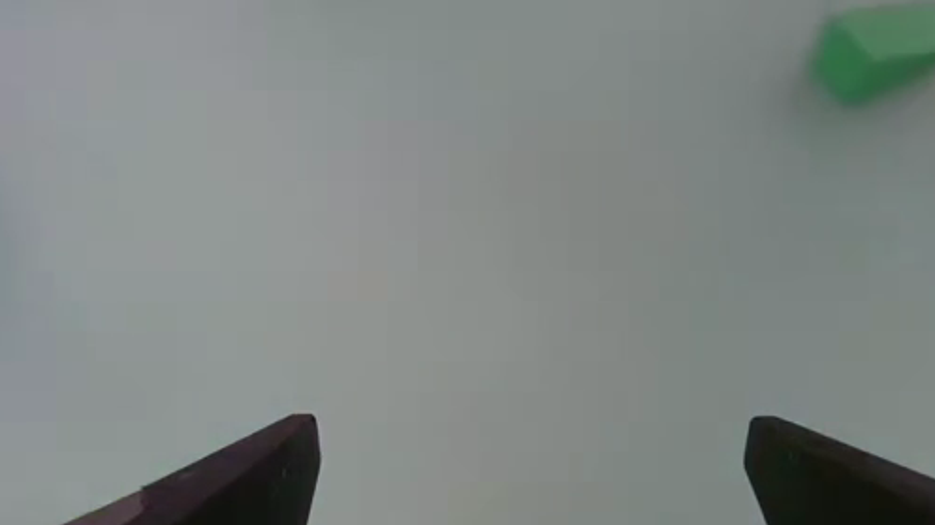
the small green block offset from fingertips along pointing direction (inches):
7.2
the small green block left or right of hand:
right
